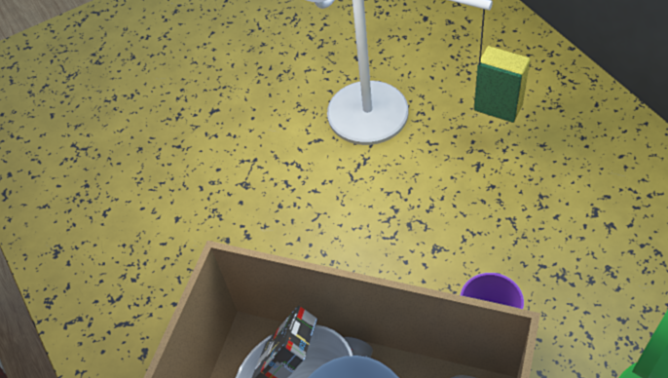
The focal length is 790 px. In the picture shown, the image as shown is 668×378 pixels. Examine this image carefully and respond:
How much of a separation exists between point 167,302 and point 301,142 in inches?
12.96

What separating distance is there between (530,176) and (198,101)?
55.9 cm

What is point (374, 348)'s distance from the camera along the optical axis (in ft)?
3.40

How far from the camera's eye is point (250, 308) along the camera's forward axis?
1.06m

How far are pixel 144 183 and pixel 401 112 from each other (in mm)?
419

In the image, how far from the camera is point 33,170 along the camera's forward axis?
1274 millimetres

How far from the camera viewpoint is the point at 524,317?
862 millimetres

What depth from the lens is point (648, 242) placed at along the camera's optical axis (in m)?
1.09

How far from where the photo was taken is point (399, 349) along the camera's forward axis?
1.03m

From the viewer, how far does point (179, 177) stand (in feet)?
4.06

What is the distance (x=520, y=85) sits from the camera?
1.06m

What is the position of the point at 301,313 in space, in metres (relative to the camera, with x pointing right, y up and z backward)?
(-0.039, -0.148, -0.940)

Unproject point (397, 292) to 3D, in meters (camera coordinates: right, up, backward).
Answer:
(0.073, -0.119, -0.905)

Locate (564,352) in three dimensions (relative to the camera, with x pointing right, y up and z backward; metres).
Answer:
(0.298, -0.211, -1.010)

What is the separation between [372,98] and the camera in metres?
1.28
